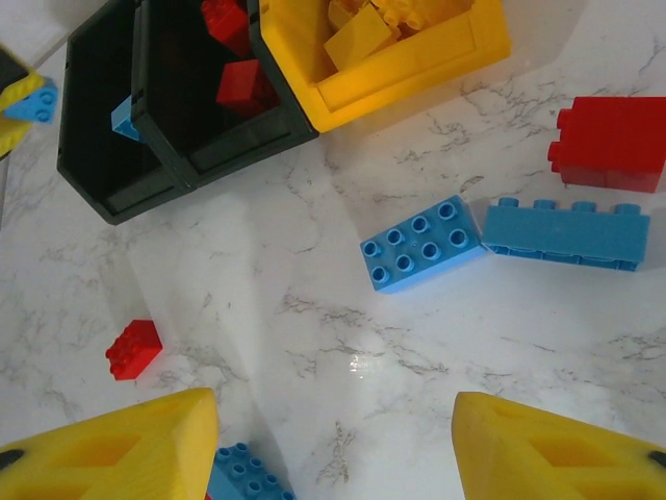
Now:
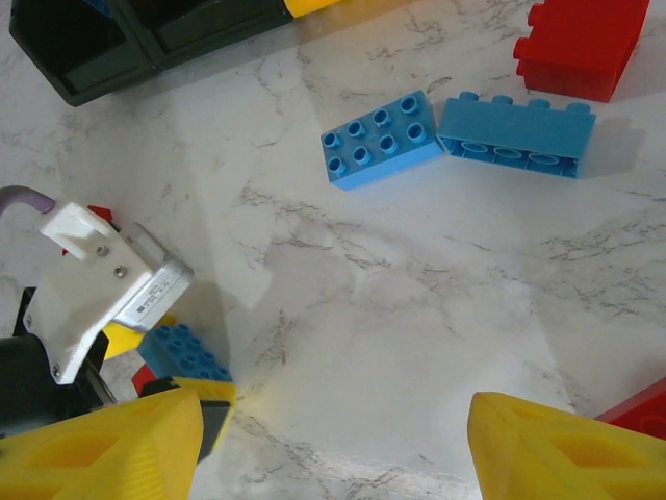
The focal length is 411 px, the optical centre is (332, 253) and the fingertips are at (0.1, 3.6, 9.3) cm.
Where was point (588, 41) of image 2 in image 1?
[625, 143]
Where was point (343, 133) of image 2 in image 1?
[383, 242]
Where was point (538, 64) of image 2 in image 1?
[575, 165]
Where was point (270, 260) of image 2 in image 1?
[319, 369]
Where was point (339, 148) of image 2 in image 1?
[381, 256]
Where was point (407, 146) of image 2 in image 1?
[451, 251]
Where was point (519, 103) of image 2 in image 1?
[562, 208]
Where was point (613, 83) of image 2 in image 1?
[658, 179]
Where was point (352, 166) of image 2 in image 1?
[396, 273]
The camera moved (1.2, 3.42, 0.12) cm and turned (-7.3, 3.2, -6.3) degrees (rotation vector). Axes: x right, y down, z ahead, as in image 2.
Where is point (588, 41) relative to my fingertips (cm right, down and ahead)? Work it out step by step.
In image 1: (625, 143)
Lens distortion: small
Without the rotation = (625, 143) rotated by (7.3, -3.2, 6.3) degrees = (615, 122)
Disparity in y = 122 − 41 = 81 px
Pixels from centre = 122 − 253 = -131 px
Depth = (focal length × move down − pixels from centre × move ahead) / disparity = (411 × 3.42 − (-131) × 0.12) / 81 = (1405.62 − (-15.72)) / 81 = 1421.34 / 81 = 17.5 cm
Right of the camera ≈ 11.1 cm
Down from the camera ≈ -9.2 cm
Offset = (right, down, depth) − fingertips = (11.1, -9.2, 17.5) − (0.1, 3.6, 9.3) = (11.0, -12.8, 8.2) cm
Between the fingers? no
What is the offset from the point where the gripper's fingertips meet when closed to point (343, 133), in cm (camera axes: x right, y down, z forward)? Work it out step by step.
In image 1: (383, 242)
Lens distortion: small
Without the rotation = (383, 242) rotated by (7.3, -3.2, 6.3) degrees = (364, 194)
Disparity in y = 194 − 133 = 61 px
Pixels from centre = 194 − 253 = -59 px
Depth = (focal length × move down − pixels from centre × move ahead) / disparity = (411 × 3.42 − (-59) × 0.12) / 61 = (1405.62 − (-7.08)) / 61 = 1412.7 / 61 = 23.2 cm
Right of the camera = (x − centre x) × depth / focal length = (343 − 332) × 23.2 / 411 = 0.6 cm
Down from the camera = (y − centre y) × depth / focal length = (133 − 253) × 23.2 / 411 = -6.8 cm
Offset = (right, down, depth) − fingertips = (0.6, -6.8, 23.2) − (0.1, 3.6, 9.3) = (0.5, -10.4, 13.9) cm
Between the fingers? no
